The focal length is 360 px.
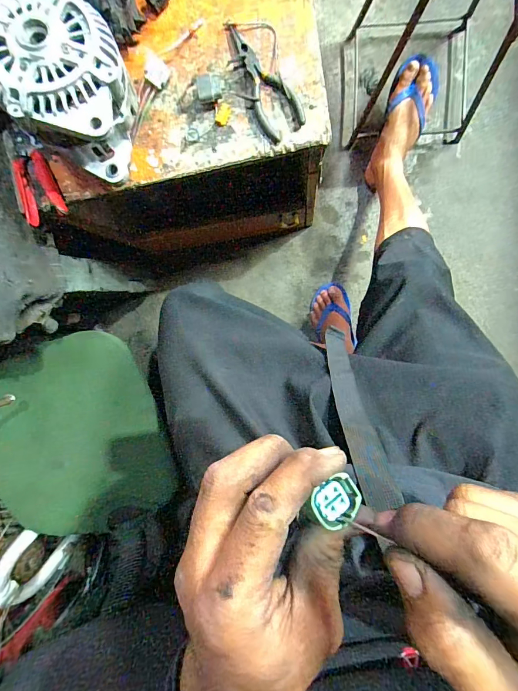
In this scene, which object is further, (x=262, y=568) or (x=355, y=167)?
(x=355, y=167)

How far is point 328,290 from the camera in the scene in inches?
36.18

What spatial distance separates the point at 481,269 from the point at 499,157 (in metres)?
0.293

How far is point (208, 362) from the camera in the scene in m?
0.446

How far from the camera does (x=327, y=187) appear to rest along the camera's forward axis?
3.021 ft

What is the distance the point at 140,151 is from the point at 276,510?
49.5 cm

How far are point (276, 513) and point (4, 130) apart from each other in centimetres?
61.8

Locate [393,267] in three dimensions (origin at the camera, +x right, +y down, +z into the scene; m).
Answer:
(0.205, -0.119, 0.540)

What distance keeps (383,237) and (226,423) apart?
0.506 meters

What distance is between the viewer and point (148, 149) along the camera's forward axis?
0.476 metres

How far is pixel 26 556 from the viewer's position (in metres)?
0.790

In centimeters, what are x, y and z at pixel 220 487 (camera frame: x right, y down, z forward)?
(-1.7, 6.4, 16.1)

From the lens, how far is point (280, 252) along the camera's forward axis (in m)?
0.939

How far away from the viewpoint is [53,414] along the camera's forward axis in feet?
2.435

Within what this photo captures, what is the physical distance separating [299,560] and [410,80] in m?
0.945

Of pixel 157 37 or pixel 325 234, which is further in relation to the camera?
pixel 325 234

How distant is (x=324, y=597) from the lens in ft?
0.553

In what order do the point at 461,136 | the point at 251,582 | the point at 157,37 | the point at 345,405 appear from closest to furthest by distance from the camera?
the point at 251,582 < the point at 345,405 < the point at 157,37 < the point at 461,136

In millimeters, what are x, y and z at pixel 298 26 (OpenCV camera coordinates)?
(48, -390, 435)

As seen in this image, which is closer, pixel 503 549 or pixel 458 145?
pixel 503 549

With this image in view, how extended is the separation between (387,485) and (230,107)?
18.62 inches

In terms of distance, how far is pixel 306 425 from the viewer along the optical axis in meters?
0.364

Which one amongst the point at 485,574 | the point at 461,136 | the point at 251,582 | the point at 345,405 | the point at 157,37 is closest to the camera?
the point at 485,574
